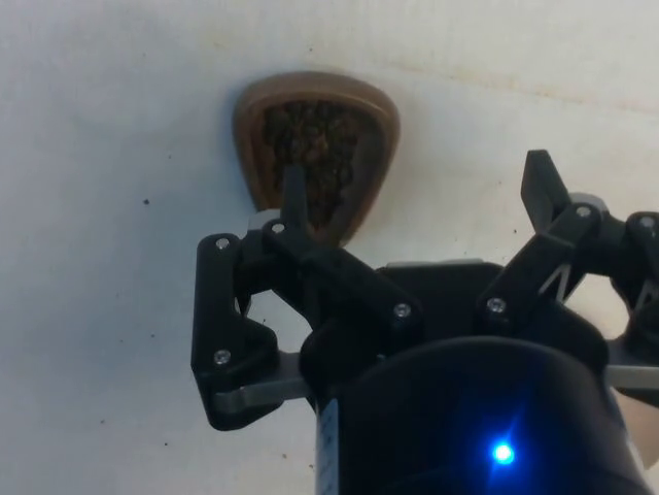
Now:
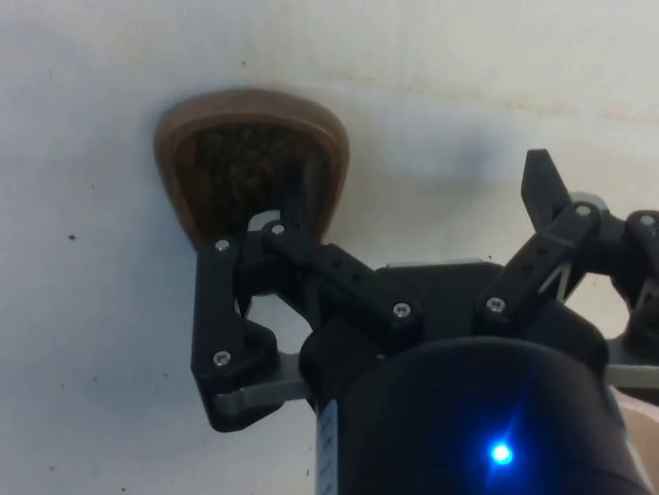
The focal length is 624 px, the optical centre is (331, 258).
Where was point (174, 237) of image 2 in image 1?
[236, 205]
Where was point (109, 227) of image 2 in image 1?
[180, 194]
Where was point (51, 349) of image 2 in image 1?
[116, 306]
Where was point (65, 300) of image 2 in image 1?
[134, 260]
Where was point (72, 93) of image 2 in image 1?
[161, 71]
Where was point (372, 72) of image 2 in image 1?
[421, 61]
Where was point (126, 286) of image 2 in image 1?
[189, 249]
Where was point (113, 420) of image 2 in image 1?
[164, 376]
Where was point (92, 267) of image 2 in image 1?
[161, 230]
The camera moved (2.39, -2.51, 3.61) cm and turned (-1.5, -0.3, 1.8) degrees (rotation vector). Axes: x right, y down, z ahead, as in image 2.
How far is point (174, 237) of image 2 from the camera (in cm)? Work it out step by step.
In image 1: (236, 205)
Lens distortion: small
With the camera's turn undone = (236, 205) rotated by (1.5, 0.3, -1.8) degrees = (237, 192)
Disparity in x = 237 - 174 = 63 px
Pixels from centre = 237 - 331 = -94 px
Depth = (focal length * move right - pixels from centre * move ahead) / disparity = (624 * 2.39 - (-94) * 3.61) / 63 = (1491.36 - (-339.34)) / 63 = 1830.7 / 63 = 29.1 cm
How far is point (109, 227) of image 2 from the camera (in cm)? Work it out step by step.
In image 1: (180, 194)
Lens distortion: small
With the camera's turn undone = (180, 194) rotated by (1.5, 0.3, -1.8) degrees = (181, 182)
Disparity in x = 181 - 109 = 72 px
Pixels from centre = 181 - 331 = -150 px
Depth = (focal length * move right - pixels from centre * move ahead) / disparity = (624 * 2.39 - (-150) * 3.61) / 72 = (1491.36 - (-541.5)) / 72 = 2032.86 / 72 = 28.2 cm
